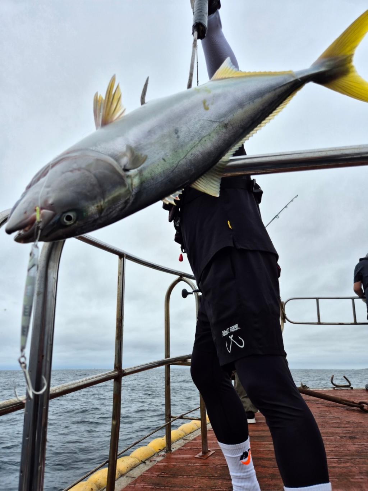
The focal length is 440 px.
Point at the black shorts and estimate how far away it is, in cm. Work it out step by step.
Location: (240, 306)
Endpoints: (237, 359), (243, 249)
Size in the image = √((243 − 237)² + (359 − 249)²) = 110 px
Physical size ≈ 36.6 cm
Distance = focal length × physical size ÷ size in the image = 440 × 36.6 ÷ 110 = 146.4 cm
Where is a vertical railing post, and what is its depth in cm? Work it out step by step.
Location: (168, 356)
Endpoints: (166, 450), (176, 278)
Size in the image = √((176 − 166)² + (450 − 278)²) = 172 px
Physical size ≈ 105.1 cm
Distance = focal length × physical size ÷ size in the image = 440 × 105.1 ÷ 172 = 268.9 cm
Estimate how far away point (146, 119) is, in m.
1.01
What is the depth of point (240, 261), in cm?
149.6
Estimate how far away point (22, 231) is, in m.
0.88
